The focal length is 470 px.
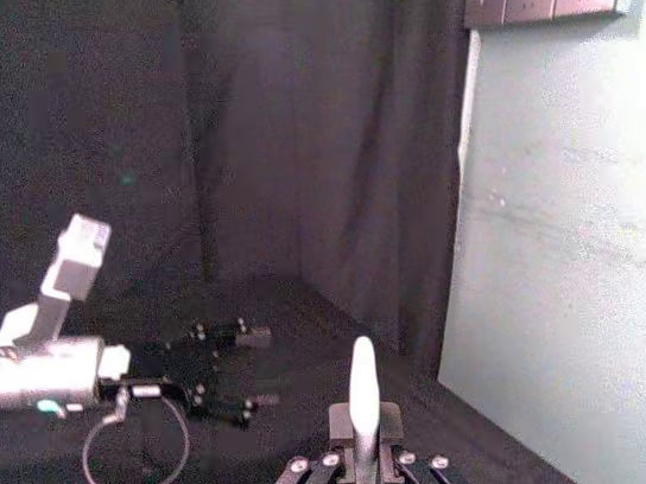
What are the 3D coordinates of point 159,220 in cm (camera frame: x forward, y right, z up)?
(82.2, -28.5, 3.8)

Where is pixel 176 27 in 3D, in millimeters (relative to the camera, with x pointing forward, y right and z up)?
(731, -229, 335)

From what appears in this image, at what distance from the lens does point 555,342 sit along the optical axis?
78.2 centimetres

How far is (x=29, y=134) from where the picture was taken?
709 millimetres

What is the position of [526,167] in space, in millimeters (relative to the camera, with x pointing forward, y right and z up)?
(789, 348, 127)

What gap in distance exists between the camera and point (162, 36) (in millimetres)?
728

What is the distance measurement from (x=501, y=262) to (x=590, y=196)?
20.6cm

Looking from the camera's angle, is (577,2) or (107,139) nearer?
(577,2)

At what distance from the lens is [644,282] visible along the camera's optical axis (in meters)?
0.651

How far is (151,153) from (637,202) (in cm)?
74.5

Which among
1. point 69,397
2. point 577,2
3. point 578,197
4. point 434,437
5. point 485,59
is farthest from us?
point 485,59

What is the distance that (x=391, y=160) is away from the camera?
89.6cm

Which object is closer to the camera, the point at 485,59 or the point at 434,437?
the point at 434,437

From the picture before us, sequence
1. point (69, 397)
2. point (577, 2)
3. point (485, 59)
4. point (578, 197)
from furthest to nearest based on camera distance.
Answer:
1. point (485, 59)
2. point (578, 197)
3. point (577, 2)
4. point (69, 397)

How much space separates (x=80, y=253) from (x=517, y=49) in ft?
2.465

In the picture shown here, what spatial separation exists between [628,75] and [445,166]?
32.5 cm

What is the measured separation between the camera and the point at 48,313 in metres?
0.332

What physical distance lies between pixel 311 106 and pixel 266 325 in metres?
0.396

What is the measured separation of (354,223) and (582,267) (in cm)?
41.1

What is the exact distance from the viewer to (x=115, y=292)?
83.3cm

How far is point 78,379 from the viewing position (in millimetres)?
373

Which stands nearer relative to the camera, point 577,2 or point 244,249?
point 577,2

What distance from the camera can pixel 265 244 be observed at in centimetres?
91.9
